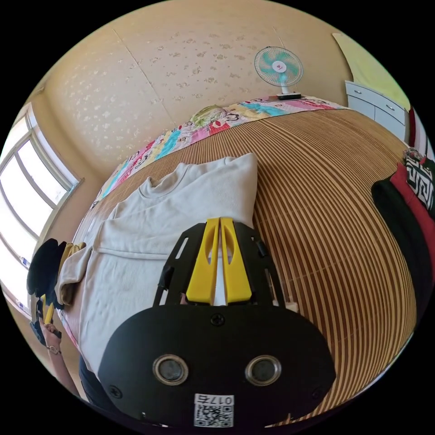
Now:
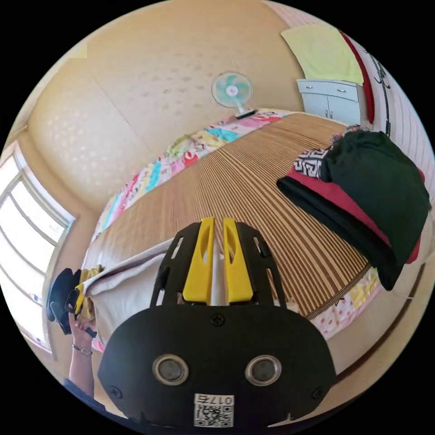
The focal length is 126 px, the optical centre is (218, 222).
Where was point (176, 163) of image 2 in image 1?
[199, 131]
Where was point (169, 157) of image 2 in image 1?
[191, 125]
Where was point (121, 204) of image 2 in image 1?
[126, 171]
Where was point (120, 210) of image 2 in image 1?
[123, 177]
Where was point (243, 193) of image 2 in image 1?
[313, 183]
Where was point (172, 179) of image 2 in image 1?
[191, 146]
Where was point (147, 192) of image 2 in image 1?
[156, 159]
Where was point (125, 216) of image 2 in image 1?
[126, 184]
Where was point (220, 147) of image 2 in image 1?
[260, 119]
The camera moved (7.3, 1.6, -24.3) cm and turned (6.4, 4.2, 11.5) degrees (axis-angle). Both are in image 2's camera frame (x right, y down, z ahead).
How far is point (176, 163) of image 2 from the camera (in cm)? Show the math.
Same point in image 1: (199, 131)
Lens distortion: too large to triangulate
Estimated depth ~ 116.3 cm
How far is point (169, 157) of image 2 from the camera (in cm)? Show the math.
Same point in image 1: (191, 125)
Lens distortion: too large to triangulate
Estimated depth ~ 139.8 cm
